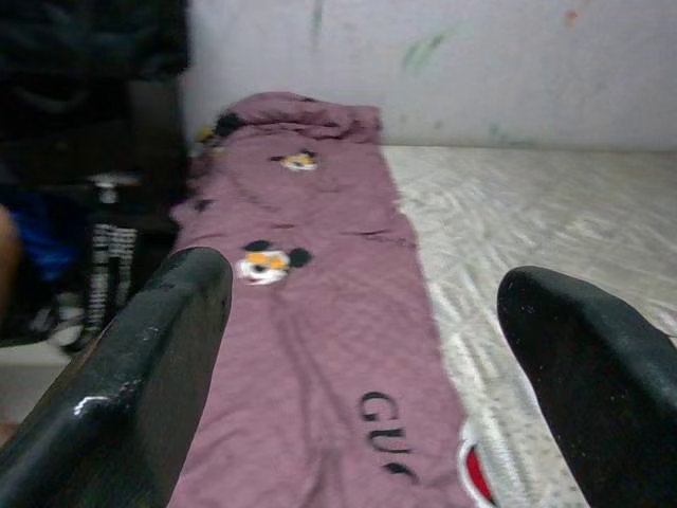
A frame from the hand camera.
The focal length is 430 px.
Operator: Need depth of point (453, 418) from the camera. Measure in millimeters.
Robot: 472
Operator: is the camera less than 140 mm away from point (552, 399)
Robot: Yes
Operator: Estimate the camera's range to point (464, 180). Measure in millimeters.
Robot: 1139
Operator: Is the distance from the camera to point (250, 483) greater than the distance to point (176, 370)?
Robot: Yes
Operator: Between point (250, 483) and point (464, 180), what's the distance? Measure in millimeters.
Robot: 942
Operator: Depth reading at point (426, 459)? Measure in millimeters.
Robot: 427
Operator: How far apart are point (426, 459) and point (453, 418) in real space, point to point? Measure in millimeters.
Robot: 64
